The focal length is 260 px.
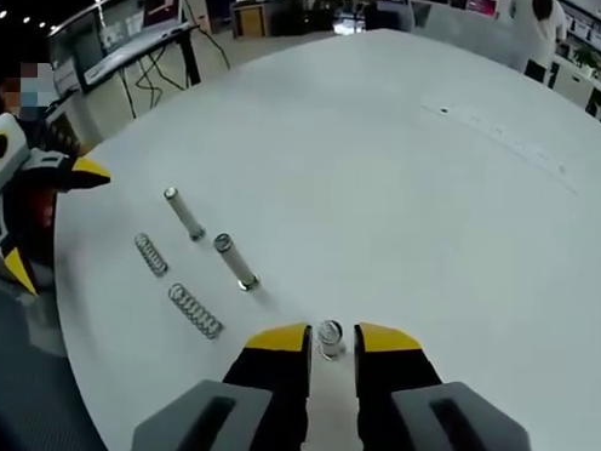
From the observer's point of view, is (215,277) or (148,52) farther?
(148,52)

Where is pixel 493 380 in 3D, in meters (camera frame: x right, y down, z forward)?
(0.130, 0.111, 0.116)

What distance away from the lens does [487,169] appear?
24.1cm

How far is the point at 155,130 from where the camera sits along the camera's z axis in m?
0.39

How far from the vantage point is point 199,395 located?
55mm

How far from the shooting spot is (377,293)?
0.17 m

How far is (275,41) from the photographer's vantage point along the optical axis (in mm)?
3328

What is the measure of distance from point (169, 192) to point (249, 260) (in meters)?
0.09

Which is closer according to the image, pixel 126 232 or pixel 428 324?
pixel 428 324

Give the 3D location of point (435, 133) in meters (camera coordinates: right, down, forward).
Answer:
(0.177, -0.121, 0.291)

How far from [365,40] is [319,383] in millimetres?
863

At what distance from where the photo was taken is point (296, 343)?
0.09 metres

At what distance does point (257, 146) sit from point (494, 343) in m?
0.32

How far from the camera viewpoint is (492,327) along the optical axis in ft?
0.46

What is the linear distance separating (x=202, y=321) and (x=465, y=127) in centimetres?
39.8

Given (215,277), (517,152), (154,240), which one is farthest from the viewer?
(517,152)

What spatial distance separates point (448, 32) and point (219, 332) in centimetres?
119.6

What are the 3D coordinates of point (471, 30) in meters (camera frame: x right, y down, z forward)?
(0.644, -0.755, 0.606)

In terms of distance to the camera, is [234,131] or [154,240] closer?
[154,240]

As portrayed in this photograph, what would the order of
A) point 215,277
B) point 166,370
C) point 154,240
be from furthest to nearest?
point 154,240 → point 215,277 → point 166,370

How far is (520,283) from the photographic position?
0.506 ft

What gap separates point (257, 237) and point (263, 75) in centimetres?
42.3

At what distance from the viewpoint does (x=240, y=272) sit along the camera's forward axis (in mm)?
174
